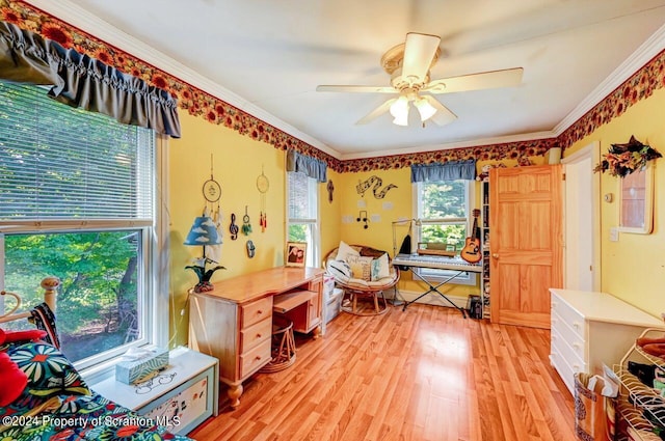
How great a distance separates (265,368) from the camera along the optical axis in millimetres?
2320

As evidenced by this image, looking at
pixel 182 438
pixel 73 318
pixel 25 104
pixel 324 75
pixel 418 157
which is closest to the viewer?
pixel 182 438

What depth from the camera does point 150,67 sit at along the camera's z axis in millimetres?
1854

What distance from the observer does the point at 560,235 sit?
309cm

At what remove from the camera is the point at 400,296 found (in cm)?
426

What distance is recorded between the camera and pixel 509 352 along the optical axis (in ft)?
8.61

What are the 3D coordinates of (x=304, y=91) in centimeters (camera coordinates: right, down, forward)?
(-24, -113, 237)

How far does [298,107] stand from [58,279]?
224 cm

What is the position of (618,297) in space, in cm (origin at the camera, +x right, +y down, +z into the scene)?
(233, 62, 220)

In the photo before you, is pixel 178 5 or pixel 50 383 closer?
pixel 50 383

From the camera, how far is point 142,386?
149 centimetres

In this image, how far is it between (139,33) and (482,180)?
3.80 meters

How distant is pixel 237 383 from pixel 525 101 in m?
3.42

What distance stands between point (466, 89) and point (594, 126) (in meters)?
1.83

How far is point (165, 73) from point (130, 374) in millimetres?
1965

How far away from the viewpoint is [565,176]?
310 cm

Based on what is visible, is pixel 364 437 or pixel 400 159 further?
pixel 400 159

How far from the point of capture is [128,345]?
72.4 inches

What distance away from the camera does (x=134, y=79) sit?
1708mm

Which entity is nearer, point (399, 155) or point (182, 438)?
point (182, 438)

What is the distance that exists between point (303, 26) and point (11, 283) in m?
2.08

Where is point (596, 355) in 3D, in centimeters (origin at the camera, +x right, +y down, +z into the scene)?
(177, 90, 180)

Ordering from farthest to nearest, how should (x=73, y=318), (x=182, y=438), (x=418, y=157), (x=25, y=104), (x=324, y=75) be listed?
1. (x=418, y=157)
2. (x=324, y=75)
3. (x=73, y=318)
4. (x=25, y=104)
5. (x=182, y=438)
